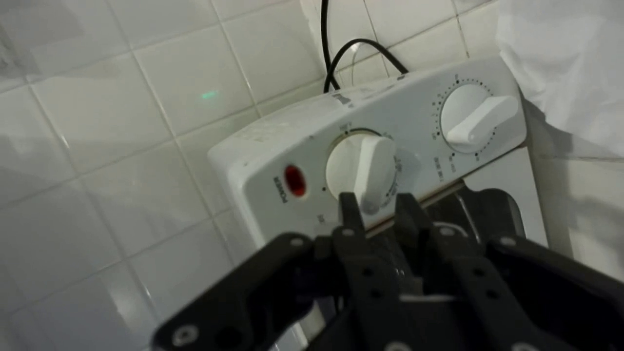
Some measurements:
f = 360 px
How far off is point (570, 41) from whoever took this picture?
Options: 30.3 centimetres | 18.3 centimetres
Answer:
18.3 centimetres
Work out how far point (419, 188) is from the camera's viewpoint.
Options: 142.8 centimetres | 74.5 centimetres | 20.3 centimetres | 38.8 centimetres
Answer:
20.3 centimetres
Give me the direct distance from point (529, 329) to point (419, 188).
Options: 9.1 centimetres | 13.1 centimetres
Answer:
13.1 centimetres
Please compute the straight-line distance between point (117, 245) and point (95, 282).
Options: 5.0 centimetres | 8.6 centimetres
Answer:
5.0 centimetres
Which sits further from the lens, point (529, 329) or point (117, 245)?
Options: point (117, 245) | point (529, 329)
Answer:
point (117, 245)
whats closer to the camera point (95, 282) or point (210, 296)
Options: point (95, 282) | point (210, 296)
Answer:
point (210, 296)
